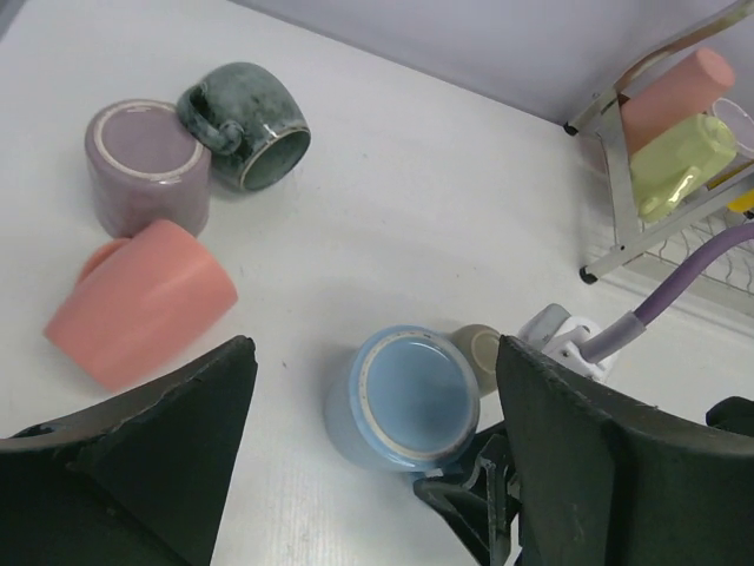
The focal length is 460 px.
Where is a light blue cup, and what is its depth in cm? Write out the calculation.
Location: (402, 407)
Edges: (326, 398), (478, 398)
Span in the image = 478 - 326 = 152 px
Actual span ≈ 11.4 cm
Depth = focal length · actual span / span in the image = 460 · 11.4 / 152 = 34.5 cm
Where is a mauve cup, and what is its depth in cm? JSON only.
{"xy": [147, 165], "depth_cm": 31.7}
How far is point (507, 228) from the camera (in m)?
0.55
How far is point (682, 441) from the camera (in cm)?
6.4
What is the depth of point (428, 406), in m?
0.32
